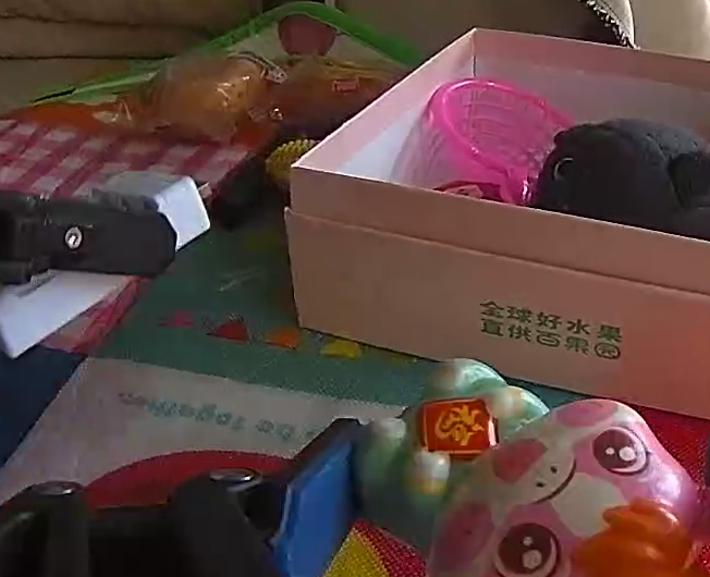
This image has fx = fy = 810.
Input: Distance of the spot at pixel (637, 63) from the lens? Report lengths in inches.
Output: 15.4 in
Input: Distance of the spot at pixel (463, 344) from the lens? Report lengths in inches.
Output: 11.3 in
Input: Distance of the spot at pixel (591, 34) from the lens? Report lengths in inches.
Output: 19.8 in
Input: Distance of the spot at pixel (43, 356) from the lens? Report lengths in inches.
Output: 12.4 in
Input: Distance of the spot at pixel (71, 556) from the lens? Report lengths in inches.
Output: 3.0 in
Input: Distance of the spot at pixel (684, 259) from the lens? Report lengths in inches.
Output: 9.1 in
